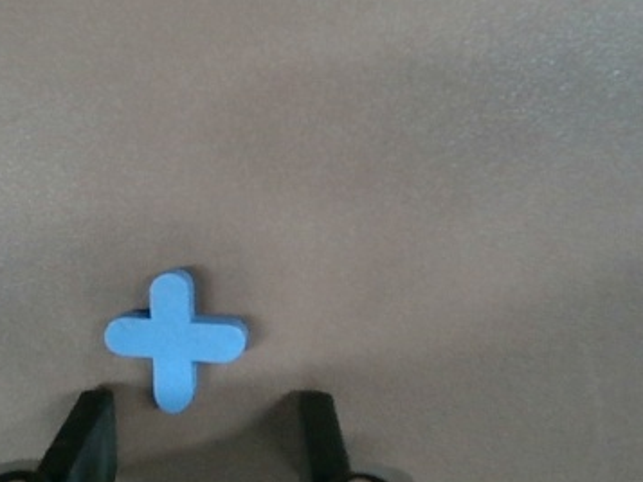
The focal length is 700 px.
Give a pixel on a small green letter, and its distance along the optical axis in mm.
Small green letter not visible.
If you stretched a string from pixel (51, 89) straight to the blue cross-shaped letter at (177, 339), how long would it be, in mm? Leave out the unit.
61
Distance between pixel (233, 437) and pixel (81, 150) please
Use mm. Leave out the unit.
72
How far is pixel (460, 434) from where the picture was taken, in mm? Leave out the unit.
162
